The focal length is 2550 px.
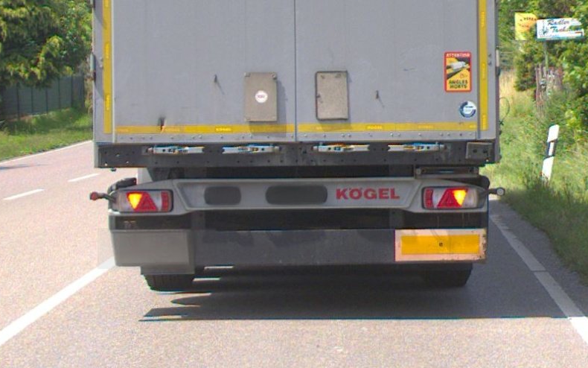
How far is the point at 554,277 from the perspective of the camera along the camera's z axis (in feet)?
64.8

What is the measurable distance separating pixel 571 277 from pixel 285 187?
233cm

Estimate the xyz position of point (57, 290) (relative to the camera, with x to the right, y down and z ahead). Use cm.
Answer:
(-174, 77, 1889)

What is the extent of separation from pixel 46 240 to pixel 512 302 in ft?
27.2

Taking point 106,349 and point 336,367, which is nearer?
point 336,367

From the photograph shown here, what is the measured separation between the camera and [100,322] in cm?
1627

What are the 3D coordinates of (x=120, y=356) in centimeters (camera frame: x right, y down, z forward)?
(-97, 95, 1431)

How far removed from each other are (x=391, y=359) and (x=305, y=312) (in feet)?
9.14

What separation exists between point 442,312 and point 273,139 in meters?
2.00

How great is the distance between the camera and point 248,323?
16.0 m

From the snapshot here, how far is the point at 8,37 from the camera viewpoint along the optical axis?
70.5 meters

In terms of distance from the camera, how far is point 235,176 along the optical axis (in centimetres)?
1799

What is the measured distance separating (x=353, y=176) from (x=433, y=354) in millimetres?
4661

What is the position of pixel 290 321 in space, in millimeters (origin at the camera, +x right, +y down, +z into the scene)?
(-22, 871, 16315)

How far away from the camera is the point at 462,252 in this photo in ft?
51.3

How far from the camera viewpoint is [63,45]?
71.4 m

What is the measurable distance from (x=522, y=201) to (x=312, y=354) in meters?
18.0

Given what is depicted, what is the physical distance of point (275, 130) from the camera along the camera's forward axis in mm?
15523

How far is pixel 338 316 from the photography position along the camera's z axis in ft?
53.4
